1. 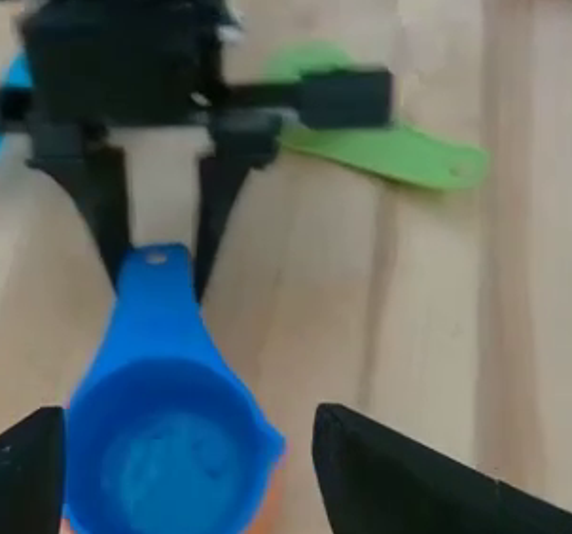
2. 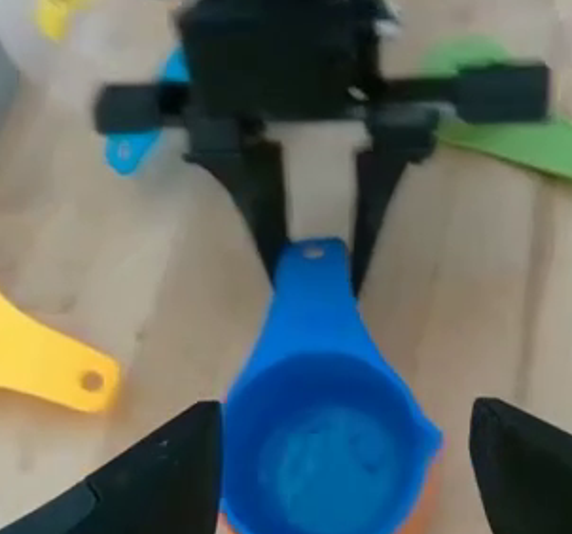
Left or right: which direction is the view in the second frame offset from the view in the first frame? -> left
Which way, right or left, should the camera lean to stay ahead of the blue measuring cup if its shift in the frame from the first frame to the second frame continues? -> right
